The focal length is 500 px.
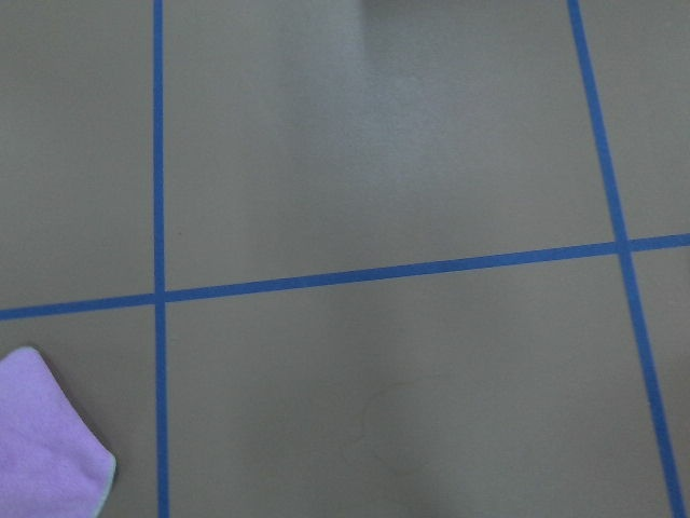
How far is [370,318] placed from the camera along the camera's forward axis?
425mm

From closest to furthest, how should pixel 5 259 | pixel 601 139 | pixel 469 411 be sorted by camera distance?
1. pixel 469 411
2. pixel 601 139
3. pixel 5 259

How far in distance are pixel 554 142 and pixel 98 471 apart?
18.96 inches

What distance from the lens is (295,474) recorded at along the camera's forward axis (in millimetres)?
409

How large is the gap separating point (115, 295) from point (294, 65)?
0.27 m

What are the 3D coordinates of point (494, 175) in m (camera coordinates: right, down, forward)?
(0.129, -0.072, 0.435)

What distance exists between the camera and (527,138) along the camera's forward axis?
0.44 m

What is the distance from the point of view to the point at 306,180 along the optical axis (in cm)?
45.5

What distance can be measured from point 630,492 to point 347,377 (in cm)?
23.2

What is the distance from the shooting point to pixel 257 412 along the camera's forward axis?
42.3 cm

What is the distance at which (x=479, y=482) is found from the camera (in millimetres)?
391

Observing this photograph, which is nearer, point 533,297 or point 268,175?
point 533,297

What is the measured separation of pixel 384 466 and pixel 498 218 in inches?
8.93

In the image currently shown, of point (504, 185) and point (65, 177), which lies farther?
point (65, 177)

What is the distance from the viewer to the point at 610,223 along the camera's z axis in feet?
1.36

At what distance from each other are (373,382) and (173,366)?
0.18 meters

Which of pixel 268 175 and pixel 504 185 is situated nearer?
pixel 504 185

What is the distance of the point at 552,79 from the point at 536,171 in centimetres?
8.7

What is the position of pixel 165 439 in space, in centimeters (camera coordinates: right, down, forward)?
(-15.5, 15.6, 42.7)

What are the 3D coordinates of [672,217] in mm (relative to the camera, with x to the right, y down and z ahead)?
(269, -33, 410)

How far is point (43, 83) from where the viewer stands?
1.672 ft

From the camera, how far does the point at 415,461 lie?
0.40 meters

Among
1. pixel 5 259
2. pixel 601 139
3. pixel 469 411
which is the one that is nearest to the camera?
pixel 469 411
